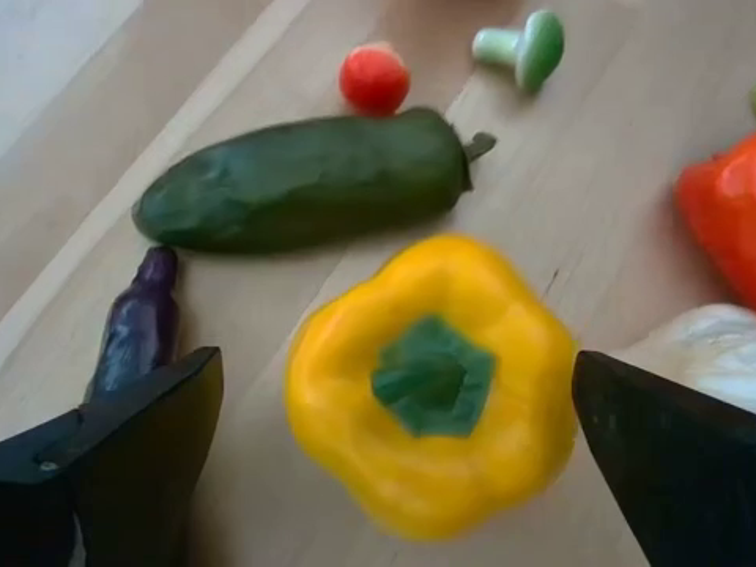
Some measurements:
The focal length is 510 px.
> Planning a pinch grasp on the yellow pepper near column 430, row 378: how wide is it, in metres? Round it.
My estimate is 0.06 m.
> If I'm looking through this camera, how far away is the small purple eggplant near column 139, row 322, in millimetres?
The camera is 168 mm from the small purple eggplant near column 139, row 322.
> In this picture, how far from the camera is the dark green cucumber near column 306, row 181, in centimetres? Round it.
The dark green cucumber near column 306, row 181 sits about 17 cm away.
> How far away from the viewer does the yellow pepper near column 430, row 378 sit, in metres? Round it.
0.12 m, roughly.
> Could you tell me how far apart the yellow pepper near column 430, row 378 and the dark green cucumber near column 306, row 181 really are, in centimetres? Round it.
roughly 9 cm
